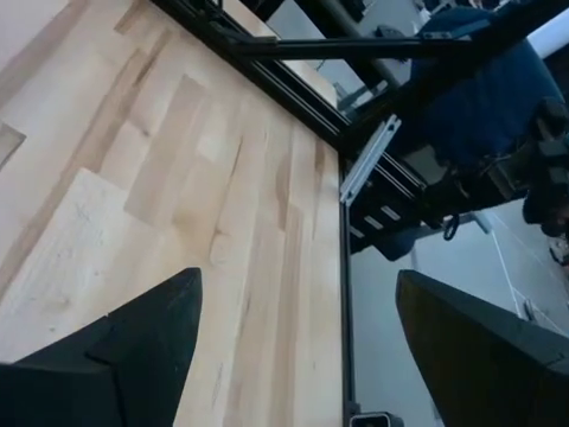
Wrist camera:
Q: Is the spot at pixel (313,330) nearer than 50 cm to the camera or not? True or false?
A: true
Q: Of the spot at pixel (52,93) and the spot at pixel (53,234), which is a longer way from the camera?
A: the spot at pixel (52,93)
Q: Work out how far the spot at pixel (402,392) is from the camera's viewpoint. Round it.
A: about 147 cm
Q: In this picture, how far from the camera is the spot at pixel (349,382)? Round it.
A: about 40 cm
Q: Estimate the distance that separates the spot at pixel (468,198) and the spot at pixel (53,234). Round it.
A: about 62 cm
